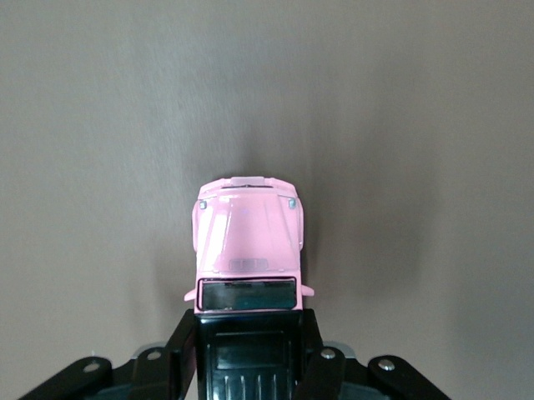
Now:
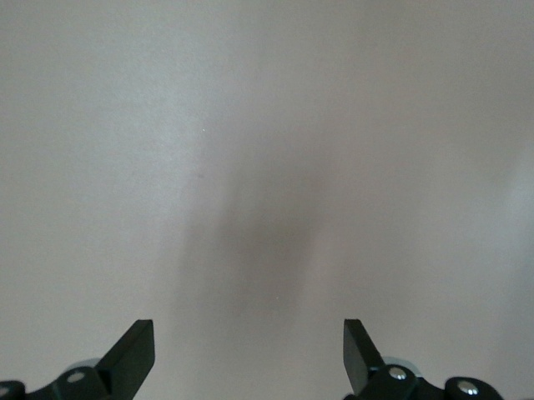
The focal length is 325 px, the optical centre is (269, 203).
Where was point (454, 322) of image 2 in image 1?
out of view
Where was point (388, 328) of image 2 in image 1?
out of view
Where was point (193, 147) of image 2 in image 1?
out of view
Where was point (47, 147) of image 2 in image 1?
out of view
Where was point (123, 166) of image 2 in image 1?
out of view
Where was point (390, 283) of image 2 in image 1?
out of view
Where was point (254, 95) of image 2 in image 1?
[163, 287]
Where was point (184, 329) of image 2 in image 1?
out of view
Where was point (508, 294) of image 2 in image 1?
out of view
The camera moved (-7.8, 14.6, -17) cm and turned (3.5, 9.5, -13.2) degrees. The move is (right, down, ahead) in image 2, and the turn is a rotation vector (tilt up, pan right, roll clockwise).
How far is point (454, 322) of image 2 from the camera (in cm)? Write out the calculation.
Match in image 1: out of view, so can't triangulate
Depth by eye ≈ 39.5 cm
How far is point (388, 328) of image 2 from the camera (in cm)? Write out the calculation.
Match in image 1: out of view, so can't triangulate
Depth by eye ≈ 38.0 cm
